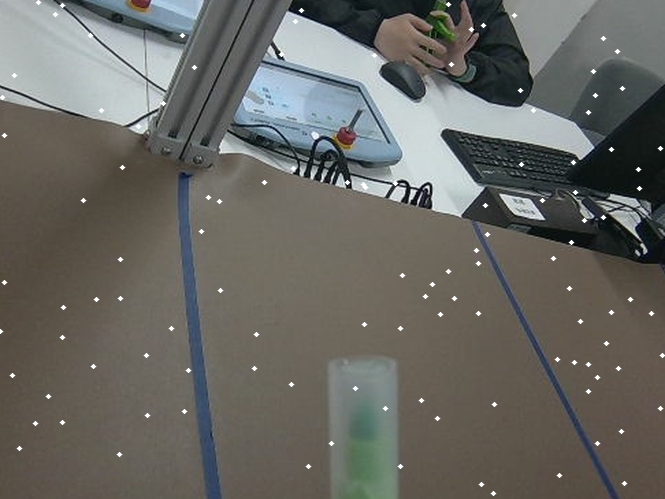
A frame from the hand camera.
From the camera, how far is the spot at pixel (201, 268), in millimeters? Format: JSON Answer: {"estimate_mm": 526}
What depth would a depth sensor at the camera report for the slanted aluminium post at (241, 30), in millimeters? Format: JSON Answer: {"estimate_mm": 540}
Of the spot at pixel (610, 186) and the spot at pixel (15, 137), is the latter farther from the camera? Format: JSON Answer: {"estimate": false}
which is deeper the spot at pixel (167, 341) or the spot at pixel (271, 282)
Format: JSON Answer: {"estimate": "spot at pixel (271, 282)"}
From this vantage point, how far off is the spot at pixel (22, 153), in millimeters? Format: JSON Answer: {"estimate_mm": 514}
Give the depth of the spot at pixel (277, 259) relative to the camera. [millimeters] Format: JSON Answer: {"estimate_mm": 580}
